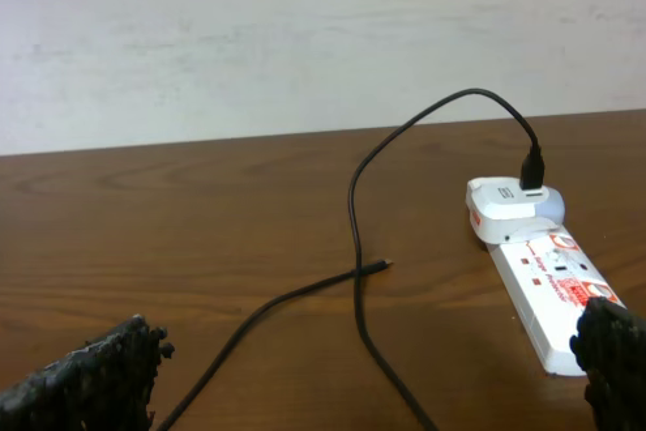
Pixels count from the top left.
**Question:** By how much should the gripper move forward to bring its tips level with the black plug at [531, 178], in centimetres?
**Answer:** Approximately 24.1 centimetres.

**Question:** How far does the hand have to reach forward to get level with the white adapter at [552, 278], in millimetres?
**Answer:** 172 millimetres forward.

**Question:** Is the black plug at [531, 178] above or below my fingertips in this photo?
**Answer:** The black plug at [531, 178] appears above the fingertips in the photo.

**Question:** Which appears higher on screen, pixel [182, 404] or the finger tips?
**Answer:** In the picture, the finger tips appear higher than pixel [182, 404].

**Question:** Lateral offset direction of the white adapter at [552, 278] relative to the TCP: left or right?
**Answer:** The answer is right.

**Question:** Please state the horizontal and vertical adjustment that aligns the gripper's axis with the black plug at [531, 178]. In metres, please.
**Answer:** Aligning the claw with the black plug at [531, 178] in the end effector's frame takes 0.142 metres to the right and 0.057 metres down.

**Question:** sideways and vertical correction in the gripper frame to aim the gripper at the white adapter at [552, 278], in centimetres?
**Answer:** The gripper should go 13.8 centimetres to the right and 10.4 centimetres down.

